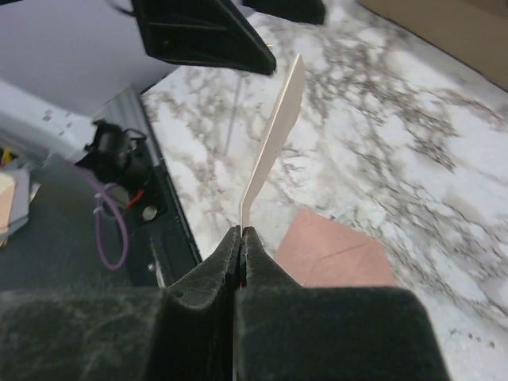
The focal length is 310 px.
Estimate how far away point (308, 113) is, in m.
0.540
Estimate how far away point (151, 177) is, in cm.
60.7
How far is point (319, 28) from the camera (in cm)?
61.0
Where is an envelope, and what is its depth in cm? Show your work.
Location: (323, 253)
Opposite edges: (284, 239), (395, 285)
Size in pixels = sqrt((395 - 284)**2 + (285 - 239)**2) = 120 px
Physical size ~ 16.0 cm
Distance from the camera = focal length * physical size / size in pixels = 310 * 16.0 / 120 = 41.3 cm
